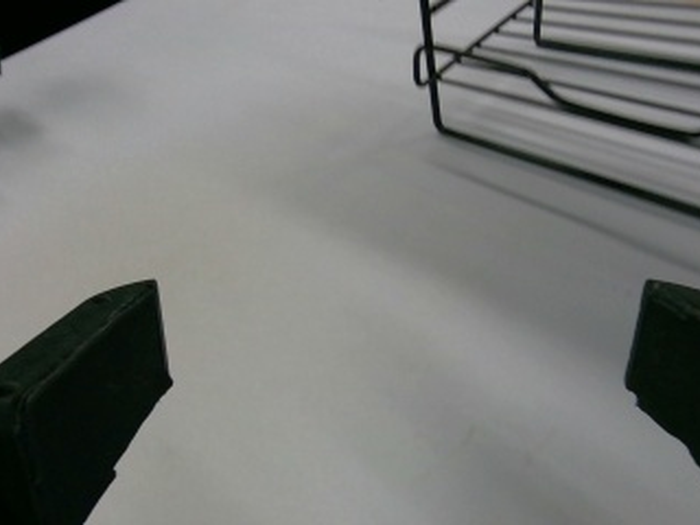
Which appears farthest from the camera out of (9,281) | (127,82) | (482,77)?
(127,82)

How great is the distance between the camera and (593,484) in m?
0.137

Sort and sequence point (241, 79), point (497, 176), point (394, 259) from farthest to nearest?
point (241, 79) → point (497, 176) → point (394, 259)

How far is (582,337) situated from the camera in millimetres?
168

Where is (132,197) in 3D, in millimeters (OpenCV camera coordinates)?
(-130, -39, 285)

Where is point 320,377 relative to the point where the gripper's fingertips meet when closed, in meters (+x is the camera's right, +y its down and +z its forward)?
(-0.020, 0.037, 0.067)

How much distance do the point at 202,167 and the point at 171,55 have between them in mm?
196

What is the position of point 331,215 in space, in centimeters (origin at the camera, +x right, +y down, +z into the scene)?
(-0.9, -2.3, 23.8)

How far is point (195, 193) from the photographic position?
0.275 metres

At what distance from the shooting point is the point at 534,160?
9.13 inches

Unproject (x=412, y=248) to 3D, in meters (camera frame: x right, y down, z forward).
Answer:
(0.028, -0.006, 0.213)

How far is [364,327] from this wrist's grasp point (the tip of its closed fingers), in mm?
80

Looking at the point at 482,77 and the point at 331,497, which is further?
the point at 482,77

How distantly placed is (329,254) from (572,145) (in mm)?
133

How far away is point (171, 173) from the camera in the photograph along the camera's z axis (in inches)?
11.59

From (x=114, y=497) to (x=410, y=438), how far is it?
4.11 inches

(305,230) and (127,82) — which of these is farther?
(127,82)

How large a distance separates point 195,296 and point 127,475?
8.0 centimetres

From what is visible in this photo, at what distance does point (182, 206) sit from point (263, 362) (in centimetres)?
12.3

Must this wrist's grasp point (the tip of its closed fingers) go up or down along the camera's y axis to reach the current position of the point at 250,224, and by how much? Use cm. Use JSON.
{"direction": "up", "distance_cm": 2.6}

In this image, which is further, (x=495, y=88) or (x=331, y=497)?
(x=495, y=88)

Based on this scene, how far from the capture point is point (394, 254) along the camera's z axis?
8.35 inches

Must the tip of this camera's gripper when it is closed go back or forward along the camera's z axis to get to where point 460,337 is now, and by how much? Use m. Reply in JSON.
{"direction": "forward", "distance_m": 0.066}

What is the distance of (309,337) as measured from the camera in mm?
192

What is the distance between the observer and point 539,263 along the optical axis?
19.3 cm

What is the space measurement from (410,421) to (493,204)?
11.0 cm

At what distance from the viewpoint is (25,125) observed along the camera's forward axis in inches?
15.29
